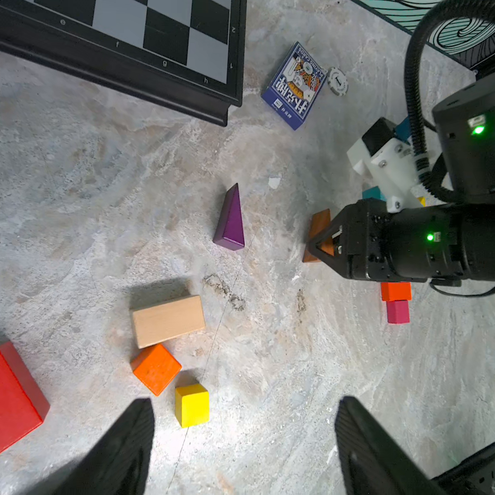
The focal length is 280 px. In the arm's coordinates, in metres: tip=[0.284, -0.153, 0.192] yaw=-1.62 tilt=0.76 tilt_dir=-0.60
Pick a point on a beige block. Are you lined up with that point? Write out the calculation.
Beige block: pixel (172, 318)
Going straight down, the gripper lands at: (161, 345)
Offset right in the image ~ 0.008 m
Offset up in the image ~ 0.020 m
Image right, in the arm's axes = (cos(yaw), sin(yaw)) = (cos(-1.62), sin(-1.62)) = (-0.049, -0.999)
Image up, in the arm's axes = (-sin(yaw), cos(yaw)) = (0.999, -0.049)
Move = offset right * image right + offset up * image up = 0.008 * (-0.049, -0.999) + 0.020 * (0.999, -0.049) = (0.020, -0.009) m
Goal = tip + move = (0.284, -0.153) + (0.020, -0.009) = (0.304, -0.162) m
Length of the move = sqrt(0.020**2 + (-0.009)**2) = 0.022 m
Lined up (within 0.02 m)? 0.022 >= 0.02, so no
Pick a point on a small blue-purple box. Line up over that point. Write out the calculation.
Small blue-purple box: pixel (290, 93)
Going straight down, the gripper lands at: (161, 345)
Offset right in the image ~ 0.143 m
Offset up in the image ~ 0.266 m
Image right, in the arm's axes = (cos(yaw), sin(yaw)) = (cos(-1.62), sin(-1.62)) = (-0.049, -0.999)
Image up, in the arm's axes = (-sin(yaw), cos(yaw)) = (0.999, -0.049)
Move = offset right * image right + offset up * image up = 0.143 * (-0.049, -0.999) + 0.266 * (0.999, -0.049) = (0.259, -0.156) m
Goal = tip + move = (0.284, -0.153) + (0.259, -0.156) = (0.543, -0.309) m
Length of the move = sqrt(0.259**2 + (-0.156)**2) = 0.302 m
Lined up before the move (within 0.02 m)? 0.302 >= 0.02, so no
